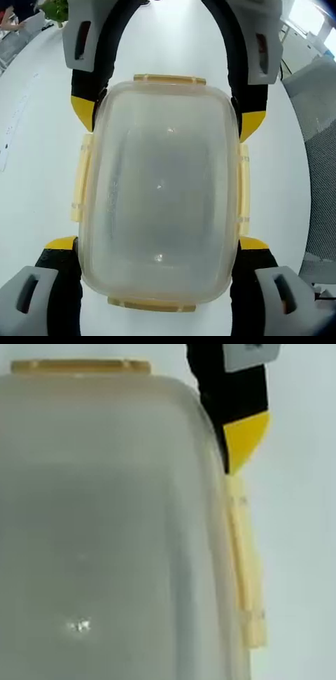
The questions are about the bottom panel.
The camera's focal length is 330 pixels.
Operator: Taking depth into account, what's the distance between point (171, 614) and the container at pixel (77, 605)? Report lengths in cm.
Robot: approx. 3 cm
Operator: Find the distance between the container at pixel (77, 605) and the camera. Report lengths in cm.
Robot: approx. 11 cm
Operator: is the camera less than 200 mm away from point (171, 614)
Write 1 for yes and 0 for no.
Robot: 1
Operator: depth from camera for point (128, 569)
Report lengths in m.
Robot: approx. 0.12 m
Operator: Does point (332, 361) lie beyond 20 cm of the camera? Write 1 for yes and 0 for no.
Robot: 1
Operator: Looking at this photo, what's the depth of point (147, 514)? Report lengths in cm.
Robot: approx. 13 cm
